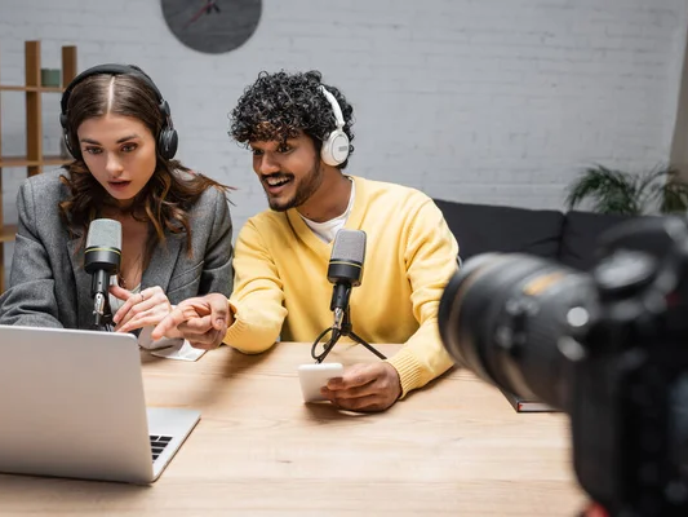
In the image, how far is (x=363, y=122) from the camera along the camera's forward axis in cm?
399

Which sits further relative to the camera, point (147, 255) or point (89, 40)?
point (89, 40)

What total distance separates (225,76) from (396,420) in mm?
2830

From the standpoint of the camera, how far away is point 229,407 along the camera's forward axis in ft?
4.37

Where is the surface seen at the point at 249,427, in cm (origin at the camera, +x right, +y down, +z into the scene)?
(-15, 26, 126)

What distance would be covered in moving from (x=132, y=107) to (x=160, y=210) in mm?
233

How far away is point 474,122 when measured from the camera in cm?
405

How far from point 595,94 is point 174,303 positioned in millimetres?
3003

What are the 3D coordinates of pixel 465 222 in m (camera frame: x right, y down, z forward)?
(0.51, -0.15, 3.36)

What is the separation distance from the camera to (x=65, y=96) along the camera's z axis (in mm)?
1740

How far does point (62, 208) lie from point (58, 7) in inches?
88.9

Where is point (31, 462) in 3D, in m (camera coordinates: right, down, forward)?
(-0.42, 0.27, 1.09)

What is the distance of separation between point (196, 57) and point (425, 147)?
47.1 inches

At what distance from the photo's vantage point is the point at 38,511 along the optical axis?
101 centimetres

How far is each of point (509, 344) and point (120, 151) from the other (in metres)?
1.21

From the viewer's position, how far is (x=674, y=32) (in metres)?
4.08

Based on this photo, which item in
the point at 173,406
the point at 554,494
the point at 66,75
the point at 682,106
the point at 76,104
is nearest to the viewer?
the point at 554,494

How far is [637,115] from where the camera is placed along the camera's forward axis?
13.7 feet

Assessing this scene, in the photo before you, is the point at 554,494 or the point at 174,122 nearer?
the point at 554,494

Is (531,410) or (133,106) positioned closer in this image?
(531,410)

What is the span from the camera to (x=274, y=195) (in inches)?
69.9

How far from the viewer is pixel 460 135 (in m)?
4.06

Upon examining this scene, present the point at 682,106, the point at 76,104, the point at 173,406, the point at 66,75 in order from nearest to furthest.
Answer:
the point at 173,406
the point at 76,104
the point at 66,75
the point at 682,106
